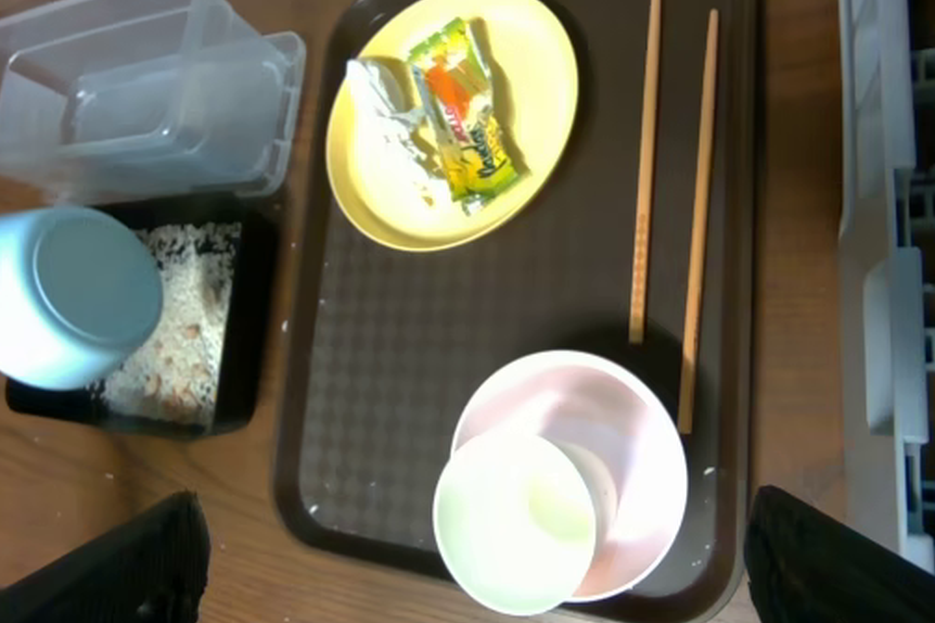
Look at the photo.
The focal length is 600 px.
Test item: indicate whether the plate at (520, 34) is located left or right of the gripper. right
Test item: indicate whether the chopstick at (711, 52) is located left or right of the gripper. right
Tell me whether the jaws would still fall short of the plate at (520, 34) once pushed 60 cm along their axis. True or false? false
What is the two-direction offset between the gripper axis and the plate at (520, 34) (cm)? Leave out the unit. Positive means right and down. [3.4, -7.9]
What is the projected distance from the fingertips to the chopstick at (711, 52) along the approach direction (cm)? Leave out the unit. 29.6
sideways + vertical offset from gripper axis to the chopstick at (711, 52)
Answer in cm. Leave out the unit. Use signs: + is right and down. [13.6, -6.9]
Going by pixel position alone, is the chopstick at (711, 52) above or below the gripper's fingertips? above
